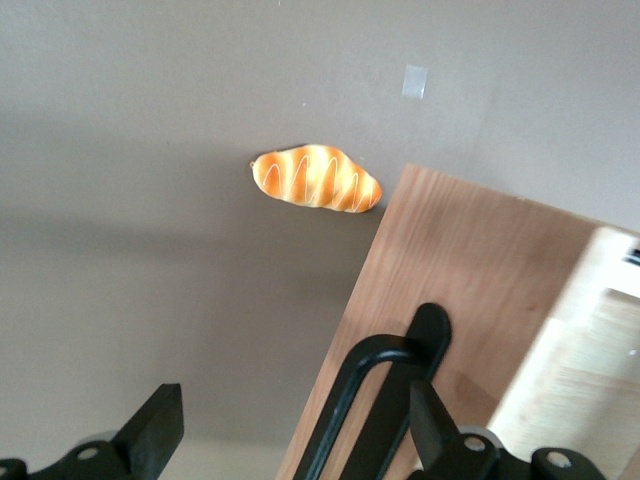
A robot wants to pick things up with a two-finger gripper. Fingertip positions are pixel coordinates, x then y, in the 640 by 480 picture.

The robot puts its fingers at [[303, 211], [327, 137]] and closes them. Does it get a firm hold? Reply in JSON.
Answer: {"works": true}

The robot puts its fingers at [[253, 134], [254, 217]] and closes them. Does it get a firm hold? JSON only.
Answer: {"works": false, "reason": "slips"}

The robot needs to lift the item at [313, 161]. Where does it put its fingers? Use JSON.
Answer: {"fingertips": [[312, 214], [326, 134]]}

